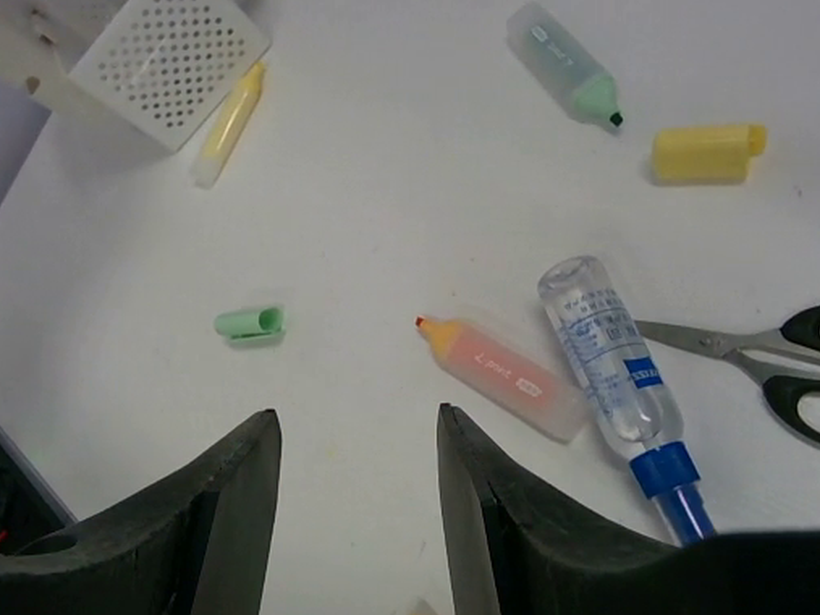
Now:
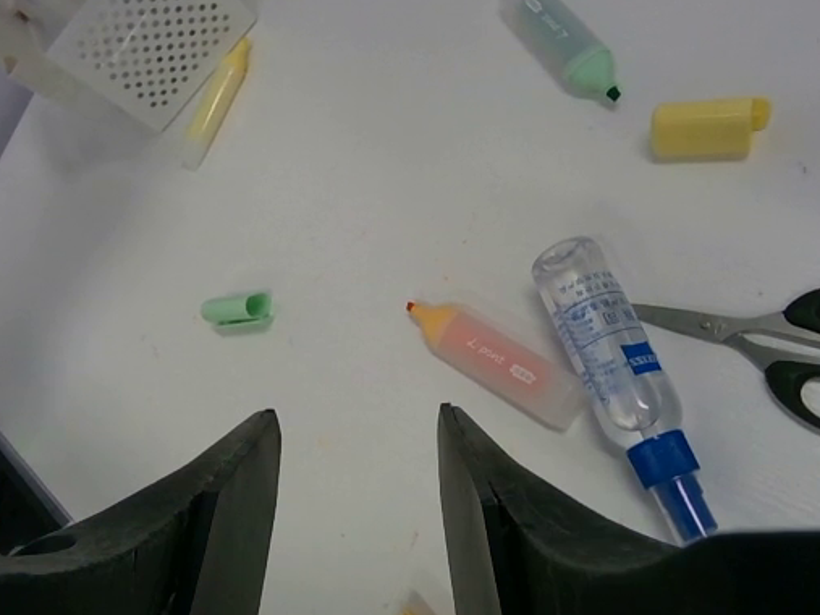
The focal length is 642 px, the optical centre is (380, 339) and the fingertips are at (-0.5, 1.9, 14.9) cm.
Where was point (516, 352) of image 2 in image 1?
[523, 366]
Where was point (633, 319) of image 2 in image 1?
[635, 335]
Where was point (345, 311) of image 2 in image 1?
[355, 326]
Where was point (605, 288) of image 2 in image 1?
[609, 305]
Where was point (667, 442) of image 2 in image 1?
[668, 453]
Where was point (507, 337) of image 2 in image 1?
[513, 352]
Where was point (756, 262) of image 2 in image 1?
[753, 282]
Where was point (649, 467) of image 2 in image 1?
[651, 478]
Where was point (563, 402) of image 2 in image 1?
[568, 415]
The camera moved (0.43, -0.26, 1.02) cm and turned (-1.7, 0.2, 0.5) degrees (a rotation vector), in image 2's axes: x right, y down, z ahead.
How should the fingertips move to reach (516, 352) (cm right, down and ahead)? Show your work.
Same point in image 1: (523, 366)
Lens distortion: small
Corrected for the turn = (523, 366) rotated by (1.7, -0.2, -0.5) degrees = (521, 346)
Parallax in y = 346 - 352 = -6 px, too small to triangulate
Depth by eye ≈ 29.3 cm
Right of the camera = (x - centre x) * depth / focal length = (516 - 380) * 29.3 / 642 = 6.2 cm
Down from the camera = (y - centre y) * depth / focal length = (352 - 339) * 29.3 / 642 = 0.6 cm
Offset = (right, down, depth) - fingertips = (6.2, 0.6, 29.3) - (-0.5, 1.9, 14.9) = (6.7, -1.3, 14.4) cm
If I closed now, would that point be between the fingertips? no
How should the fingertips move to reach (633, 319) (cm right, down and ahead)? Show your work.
Same point in image 1: (635, 335)
Lens distortion: small
Corrected for the turn = (635, 335) rotated by (1.7, -0.2, -0.5) degrees = (632, 314)
Parallax in y = 314 - 319 = -5 px, too small to triangulate
Depth by eye ≈ 25.8 cm
Right of the camera = (x - centre x) * depth / focal length = (633 - 380) * 25.8 / 642 = 10.2 cm
Down from the camera = (y - centre y) * depth / focal length = (319 - 339) * 25.8 / 642 = -0.8 cm
Offset = (right, down, depth) - fingertips = (10.2, -0.8, 25.8) - (-0.5, 1.9, 14.9) = (10.7, -2.7, 10.9) cm
If I closed now, would that point be between the fingertips? no
